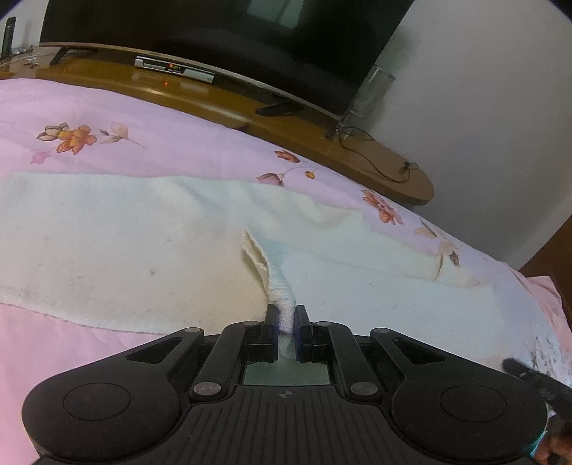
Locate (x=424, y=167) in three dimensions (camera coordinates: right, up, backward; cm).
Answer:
(61.4, 34.5, -103.0)

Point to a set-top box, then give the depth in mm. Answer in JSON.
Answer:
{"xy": [173, 67], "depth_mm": 599}

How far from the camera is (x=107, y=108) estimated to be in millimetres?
237

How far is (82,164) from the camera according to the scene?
172mm

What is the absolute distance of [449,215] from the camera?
1177mm

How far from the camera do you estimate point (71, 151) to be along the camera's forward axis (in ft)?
0.57

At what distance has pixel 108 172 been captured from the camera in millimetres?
181

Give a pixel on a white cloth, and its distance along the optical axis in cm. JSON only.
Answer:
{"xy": [118, 246], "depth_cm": 14.8}

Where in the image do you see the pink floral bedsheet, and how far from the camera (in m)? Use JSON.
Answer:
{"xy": [161, 142], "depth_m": 0.236}

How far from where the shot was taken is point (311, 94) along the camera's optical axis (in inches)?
26.10

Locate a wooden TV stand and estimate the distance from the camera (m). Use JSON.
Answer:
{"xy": [250, 107], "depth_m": 0.638}

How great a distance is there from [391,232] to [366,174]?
0.40 metres

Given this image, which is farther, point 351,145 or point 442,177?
point 442,177

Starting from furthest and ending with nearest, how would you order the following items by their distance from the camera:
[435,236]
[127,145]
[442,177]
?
[442,177], [435,236], [127,145]

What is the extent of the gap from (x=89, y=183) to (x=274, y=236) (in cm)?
16.0

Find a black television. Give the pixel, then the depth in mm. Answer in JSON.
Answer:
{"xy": [222, 32], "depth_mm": 532}

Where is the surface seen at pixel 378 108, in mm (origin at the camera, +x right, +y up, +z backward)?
(360, 527, -889)

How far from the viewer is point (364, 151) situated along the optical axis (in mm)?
798

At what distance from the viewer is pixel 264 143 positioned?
325mm

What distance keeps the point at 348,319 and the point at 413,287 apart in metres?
0.10

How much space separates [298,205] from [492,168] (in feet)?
4.12

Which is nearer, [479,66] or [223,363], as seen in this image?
[223,363]
